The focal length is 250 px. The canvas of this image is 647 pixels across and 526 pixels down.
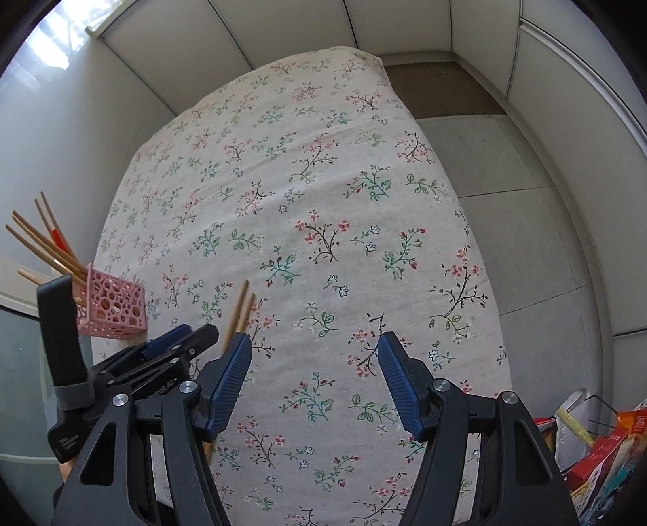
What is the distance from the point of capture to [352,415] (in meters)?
0.19

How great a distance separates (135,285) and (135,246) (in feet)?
0.32

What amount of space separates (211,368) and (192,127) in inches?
19.90

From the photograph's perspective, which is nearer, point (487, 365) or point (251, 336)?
point (487, 365)

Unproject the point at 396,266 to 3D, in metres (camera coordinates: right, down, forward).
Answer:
(0.072, -0.007, 0.213)

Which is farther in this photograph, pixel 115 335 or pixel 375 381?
pixel 115 335

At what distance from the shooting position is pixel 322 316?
0.22 meters

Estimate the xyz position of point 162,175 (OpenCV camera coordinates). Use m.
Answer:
(-0.291, -0.186, 0.378)

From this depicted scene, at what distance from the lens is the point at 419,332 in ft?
0.63

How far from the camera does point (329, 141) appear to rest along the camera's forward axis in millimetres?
277

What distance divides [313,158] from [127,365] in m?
0.30

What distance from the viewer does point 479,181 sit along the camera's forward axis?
52.1 centimetres

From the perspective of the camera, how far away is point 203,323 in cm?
25.7

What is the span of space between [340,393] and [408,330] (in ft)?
0.26

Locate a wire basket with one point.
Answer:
[599,453]

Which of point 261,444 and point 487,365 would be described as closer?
point 487,365

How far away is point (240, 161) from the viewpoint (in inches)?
12.43

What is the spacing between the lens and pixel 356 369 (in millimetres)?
200
